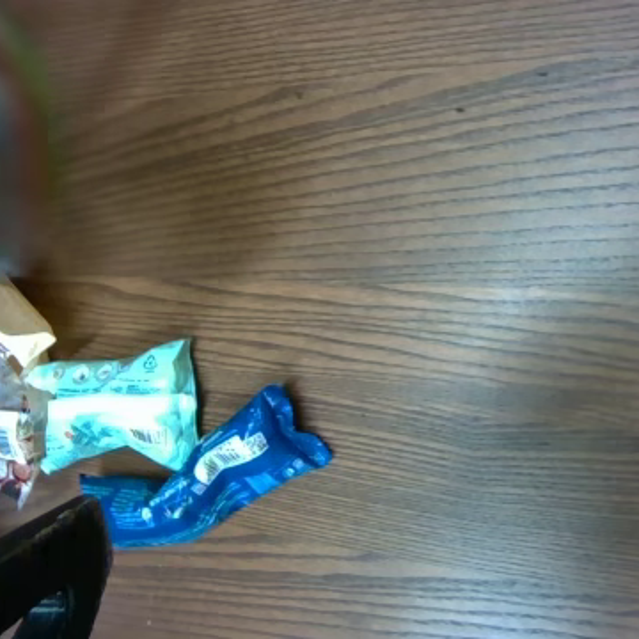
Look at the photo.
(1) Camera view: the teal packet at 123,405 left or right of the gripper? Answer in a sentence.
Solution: For alignment with the teal packet at 123,405, the direction of travel is left.
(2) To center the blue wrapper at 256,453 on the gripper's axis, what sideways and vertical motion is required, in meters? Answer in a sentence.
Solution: Aligning the claw with the blue wrapper at 256,453 in gripper coordinates takes 0.075 meters left and 0.140 meters down.
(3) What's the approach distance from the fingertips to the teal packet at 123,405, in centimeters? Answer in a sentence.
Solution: Along where the gripper points, the separation between its tips and the teal packet at 123,405 is 23.2 centimeters.
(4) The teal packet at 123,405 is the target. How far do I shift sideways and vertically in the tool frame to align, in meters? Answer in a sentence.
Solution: The sideways and vertical offset from the gripper's axis to the teal packet at 123,405 is 0.165 meters left and 0.129 meters down.
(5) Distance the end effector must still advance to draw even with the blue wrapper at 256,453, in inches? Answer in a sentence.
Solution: The approach depth from the fingertips to the blue wrapper at 256,453 is about 7.8 inches.
